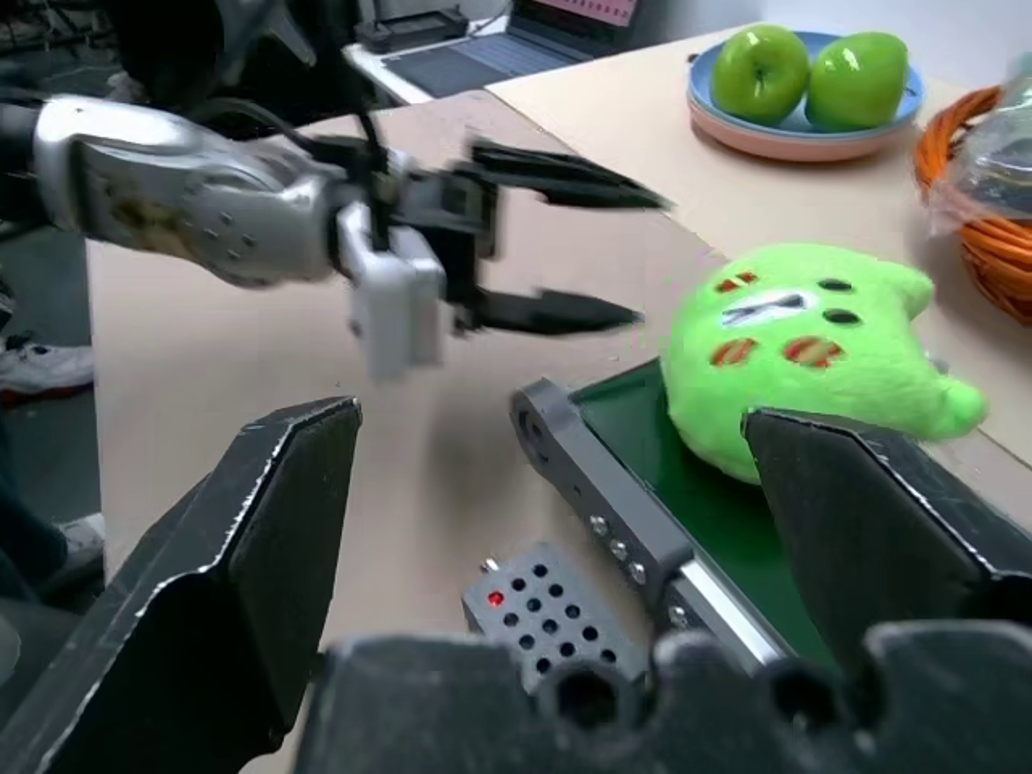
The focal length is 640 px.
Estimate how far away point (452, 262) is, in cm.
25.3
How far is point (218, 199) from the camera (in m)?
0.251
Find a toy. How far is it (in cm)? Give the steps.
Pixel: (800, 326)
Edge pixels: (666, 386), (909, 330)
Size in the image = √((909 - 666)² + (386 - 330)²) = 249 px
Actual size ≈ 8.5 cm
Depth = focal length · actual size / size in the image = 640 · 8.5 / 249 = 21.8 cm
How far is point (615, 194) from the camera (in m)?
0.272
